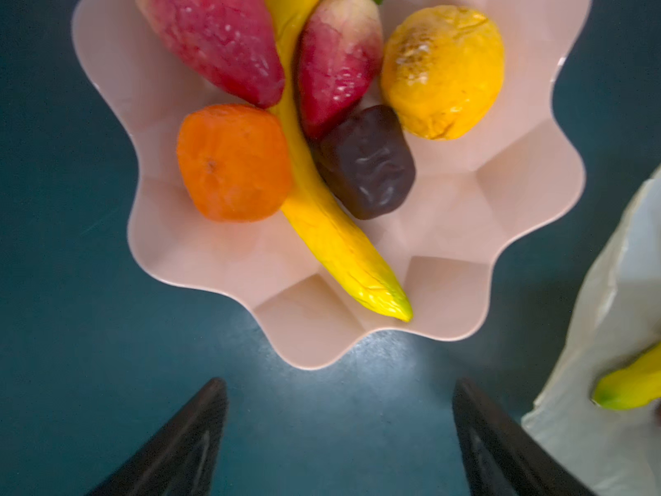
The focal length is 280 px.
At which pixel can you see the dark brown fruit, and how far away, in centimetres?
367,164, 14.7 centimeters
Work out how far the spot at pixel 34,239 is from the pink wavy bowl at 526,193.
32.7 centimeters.
